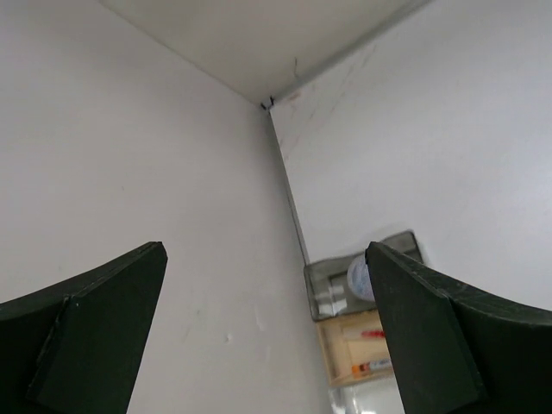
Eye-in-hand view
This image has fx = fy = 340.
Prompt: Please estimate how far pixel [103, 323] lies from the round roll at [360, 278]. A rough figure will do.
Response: 15 inches

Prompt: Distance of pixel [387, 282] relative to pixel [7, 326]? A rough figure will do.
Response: 4 inches

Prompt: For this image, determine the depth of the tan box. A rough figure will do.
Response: 19 inches

